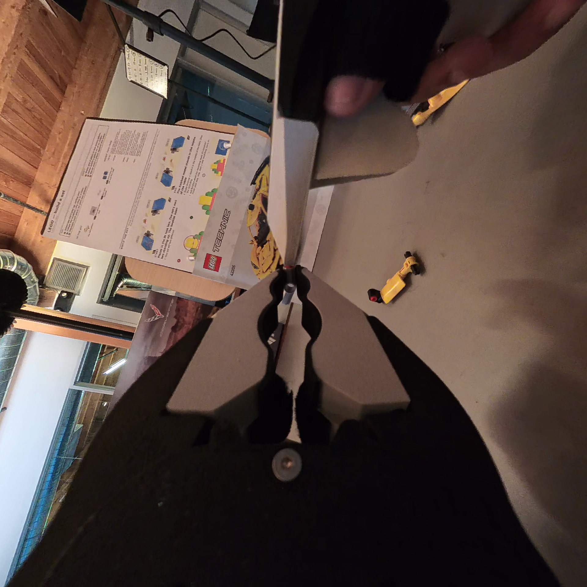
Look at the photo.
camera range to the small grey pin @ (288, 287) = 14.0 cm
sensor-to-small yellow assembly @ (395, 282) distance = 19.4 cm
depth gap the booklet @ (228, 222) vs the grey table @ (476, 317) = 27.9 cm
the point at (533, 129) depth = 13.1 cm
